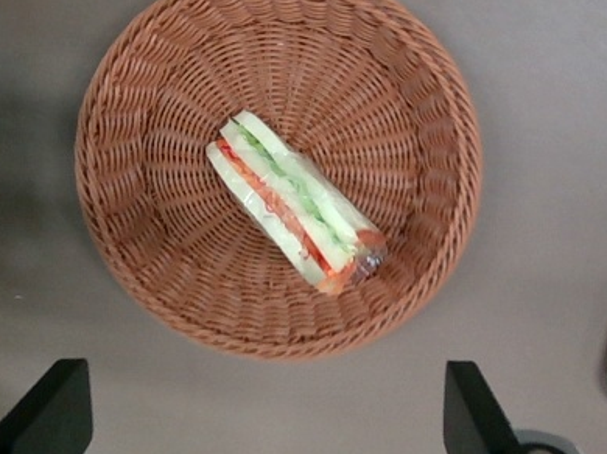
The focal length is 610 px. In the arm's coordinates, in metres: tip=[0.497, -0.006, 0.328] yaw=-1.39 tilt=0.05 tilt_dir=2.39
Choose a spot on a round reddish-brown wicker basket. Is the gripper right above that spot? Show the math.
Round reddish-brown wicker basket: pixel (150, 67)
Where the gripper would land: (311, 183)
Gap right in the picture ≈ -0.120 m
Gap up in the picture ≈ 0.076 m
Picture right, in the arm's axes = (cos(yaw), sin(yaw)) = (cos(-1.39), sin(-1.39)) = (0.180, -0.984)
Picture up, in the arm's axes = (-sin(yaw), cos(yaw)) = (0.984, 0.180)
Move = gap right × picture right + gap up × picture up = -0.120 × (0.180, -0.984) + 0.076 × (0.984, 0.180) = (0.053, 0.132) m
New position = tip + move = (0.497, -0.006) + (0.053, 0.132) = (0.550, 0.126) m
Distance to move = √(0.053² + 0.132²) = 0.142 m
Lined up (within 0.02 m)? 0.142 ≥ 0.02, so no
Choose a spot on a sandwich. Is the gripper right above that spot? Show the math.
Sandwich: pixel (293, 202)
Where the gripper would land: (311, 183)
Gap right in the picture ≈ -0.011 m
Gap up in the picture ≈ -0.012 m
Picture right, in the arm's axes = (cos(yaw), sin(yaw)) = (cos(-1.39), sin(-1.39)) = (0.180, -0.984)
Picture up, in the arm's axes = (-sin(yaw), cos(yaw)) = (0.984, 0.180)
Move = gap right × picture right + gap up × picture up = -0.011 × (0.180, -0.984) + (-0.012) × (0.984, 0.180) = (-0.014, 0.009) m
New position = tip + move = (0.497, -0.006) + (-0.014, 0.009) = (0.483, 0.003) m
Distance to move = √((-0.014)² + 0.009²) = 0.017 m
Lined up (within 0.02 m)? 0.017 < 0.02, so yes
